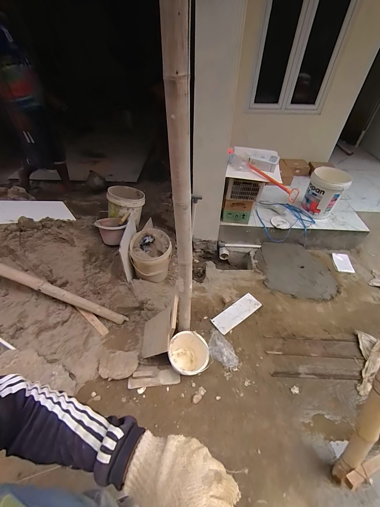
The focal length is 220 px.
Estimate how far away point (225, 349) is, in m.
1.54
